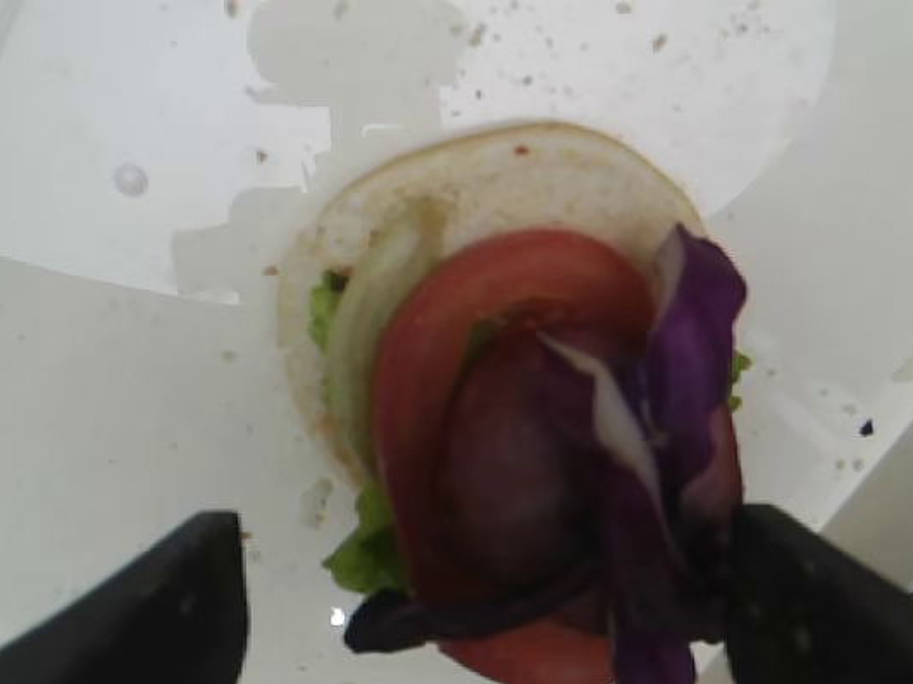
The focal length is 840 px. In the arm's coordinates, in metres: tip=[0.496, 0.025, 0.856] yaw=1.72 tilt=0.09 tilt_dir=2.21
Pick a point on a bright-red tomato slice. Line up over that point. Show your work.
Bright-red tomato slice: at (481, 345)
Going straight down, the gripper lands at: (478, 502)
Error right in the picture ≈ 0.001 m
Error up in the picture ≈ 0.022 m
Picture right, in the arm's axes = (cos(yaw), sin(yaw)) = (cos(1.72), sin(1.72)) = (-0.149, 0.989)
Picture up, in the arm's axes = (-sin(yaw), cos(yaw)) = (-0.989, -0.149)
Move = error right × picture right + error up × picture up = 0.001 × (-0.149, 0.989) + 0.022 × (-0.989, -0.149) = (-0.022, -0.002) m
Target = tip + move = (0.496, 0.025) + (-0.022, -0.002) = (0.474, 0.023) m
Distance to move = √((-0.022)² + (-0.002)²) = 0.022 m
Lined up before moving (within 0.02 m)? 0.022 ≥ 0.02, so no
